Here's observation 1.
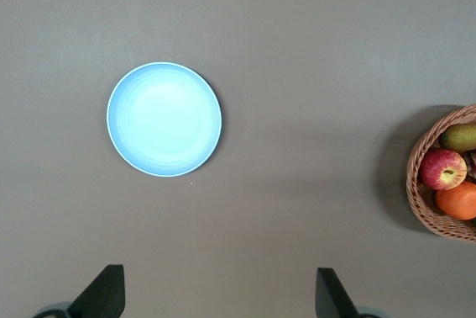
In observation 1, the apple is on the right.
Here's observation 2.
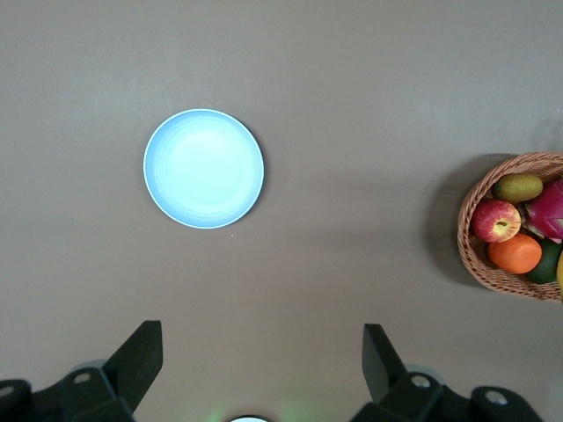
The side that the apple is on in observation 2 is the right.
